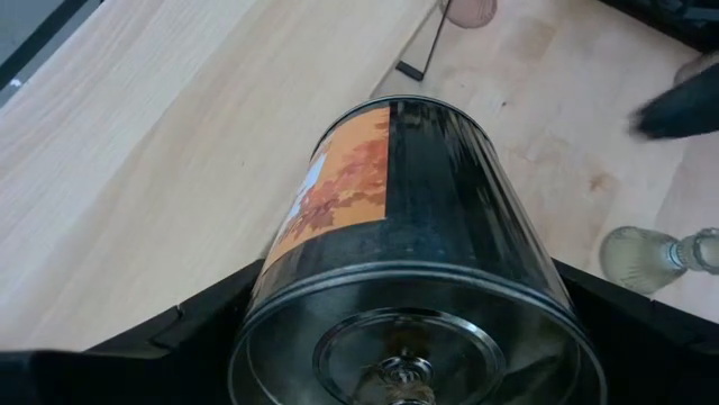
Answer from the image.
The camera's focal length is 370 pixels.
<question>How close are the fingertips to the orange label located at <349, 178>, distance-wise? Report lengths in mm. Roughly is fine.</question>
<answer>36 mm</answer>
